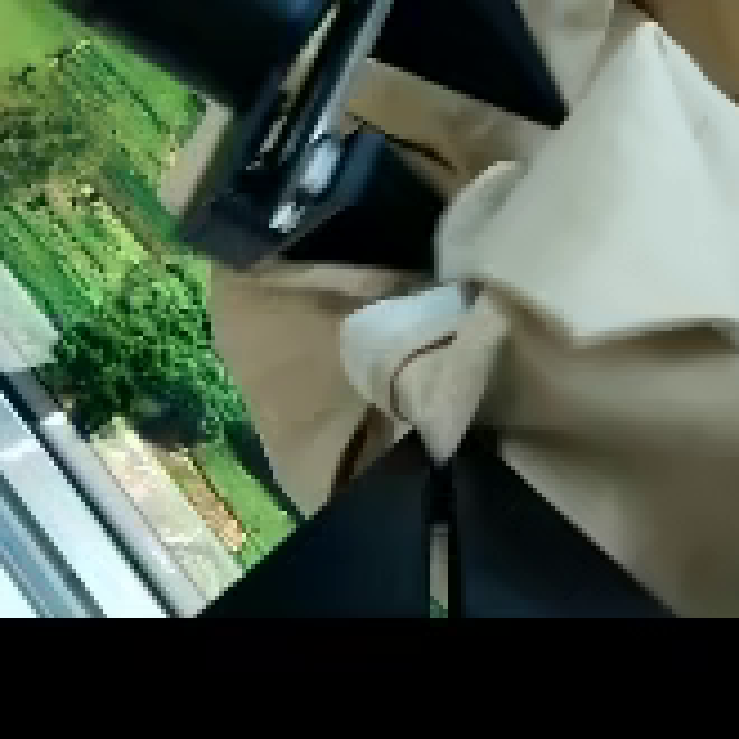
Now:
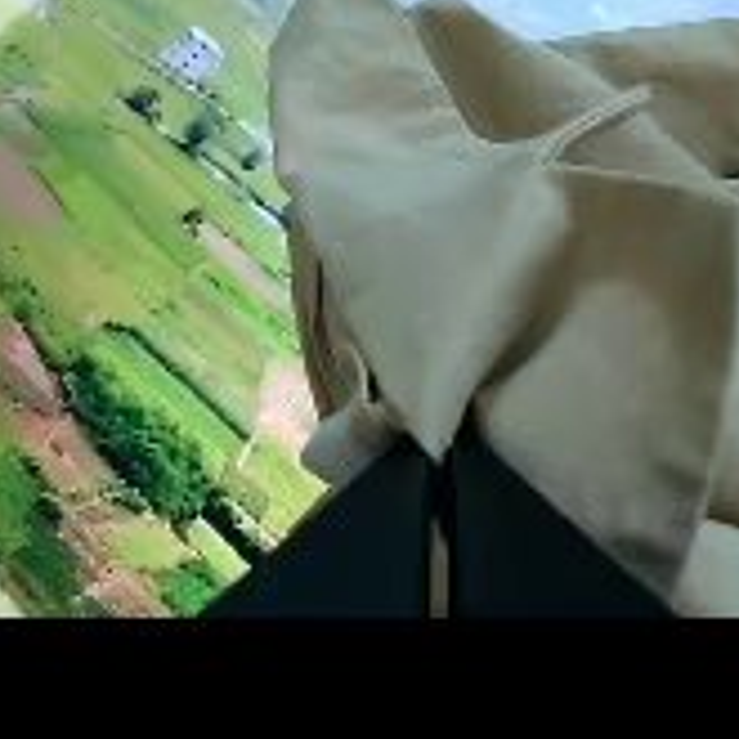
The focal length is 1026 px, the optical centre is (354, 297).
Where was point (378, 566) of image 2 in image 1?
on the gripper
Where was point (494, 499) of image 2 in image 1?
on the gripper
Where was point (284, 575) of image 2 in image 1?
on the gripper
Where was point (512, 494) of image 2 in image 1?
on the gripper
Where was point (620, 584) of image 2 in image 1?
on the gripper
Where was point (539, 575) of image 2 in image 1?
on the gripper
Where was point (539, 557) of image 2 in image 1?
on the gripper
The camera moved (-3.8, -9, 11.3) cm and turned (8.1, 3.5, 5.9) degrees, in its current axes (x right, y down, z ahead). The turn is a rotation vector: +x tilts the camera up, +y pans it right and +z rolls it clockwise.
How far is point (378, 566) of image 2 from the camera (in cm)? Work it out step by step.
In image 1: it moves with the camera, so can't triangulate
Estimated depth ≈ 11.4 cm
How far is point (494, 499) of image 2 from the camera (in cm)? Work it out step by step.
In image 1: it moves with the camera, so can't triangulate
Estimated depth ≈ 13.3 cm
